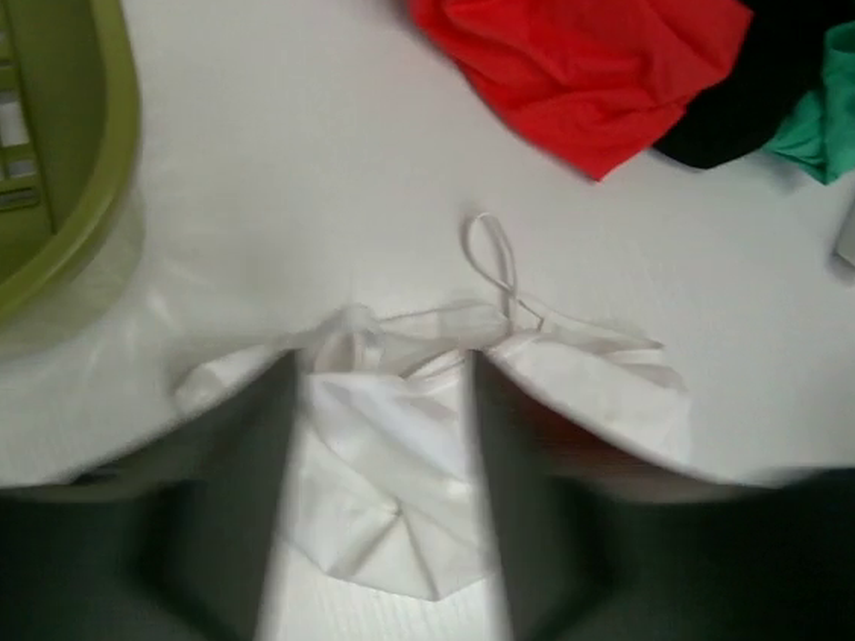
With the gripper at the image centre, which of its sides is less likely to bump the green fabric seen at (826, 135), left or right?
left

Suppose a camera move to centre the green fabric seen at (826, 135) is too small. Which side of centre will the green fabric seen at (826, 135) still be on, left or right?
right

